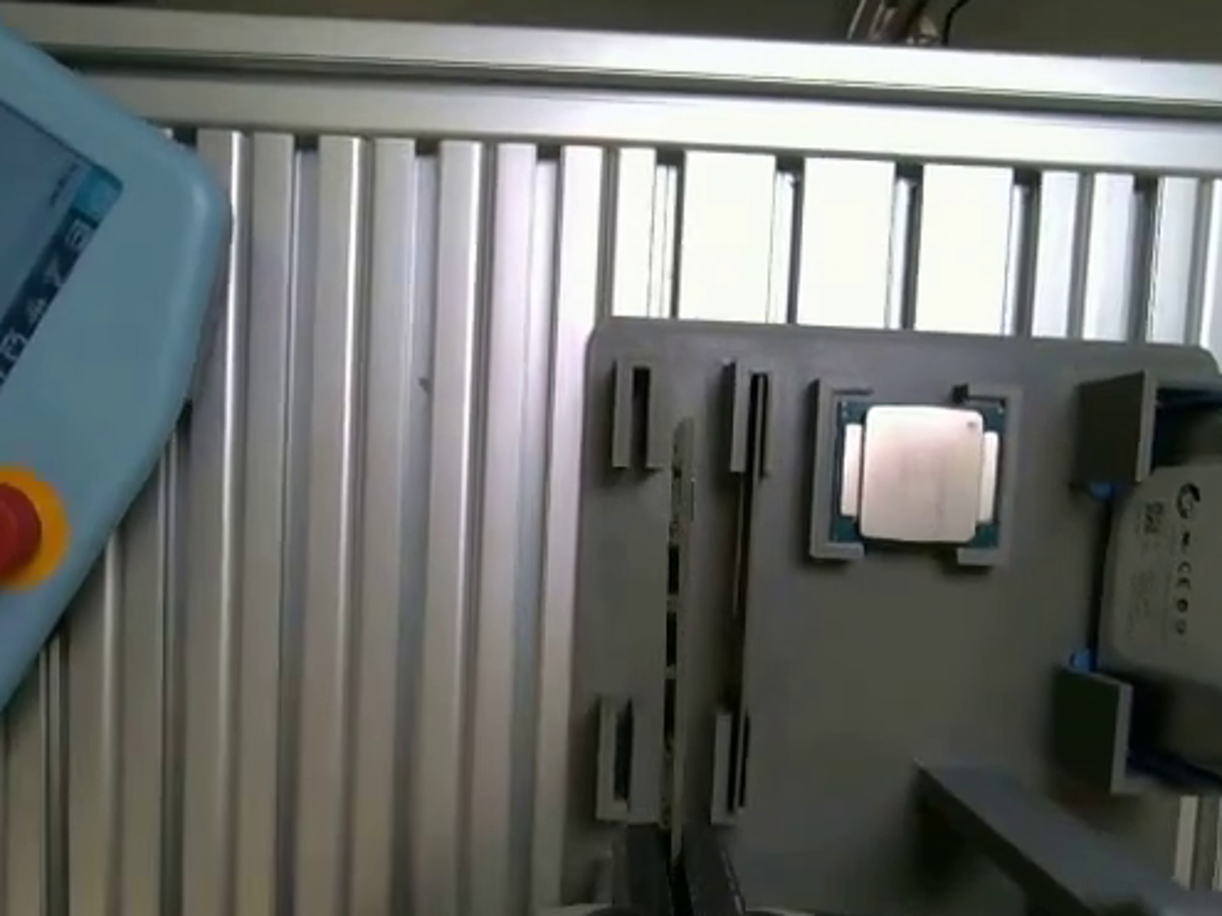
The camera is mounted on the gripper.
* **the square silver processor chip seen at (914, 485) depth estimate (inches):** 12
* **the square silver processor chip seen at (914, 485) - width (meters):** 0.05
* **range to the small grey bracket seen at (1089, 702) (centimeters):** 30
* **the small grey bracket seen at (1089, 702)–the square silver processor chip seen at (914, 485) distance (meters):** 0.09
